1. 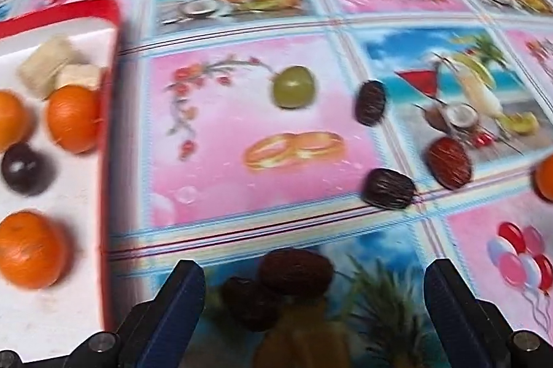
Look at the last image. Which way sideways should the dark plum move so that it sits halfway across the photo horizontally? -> right
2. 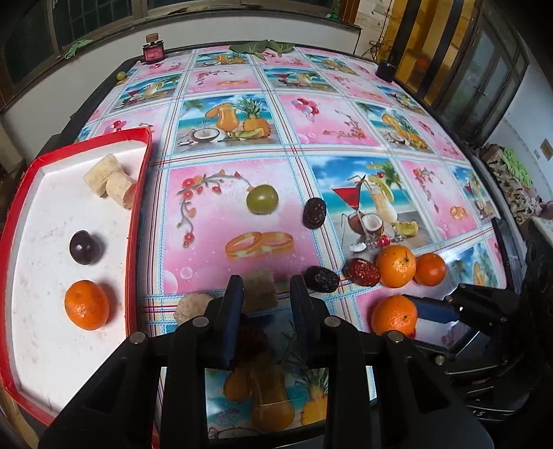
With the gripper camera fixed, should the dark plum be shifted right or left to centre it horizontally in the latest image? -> right
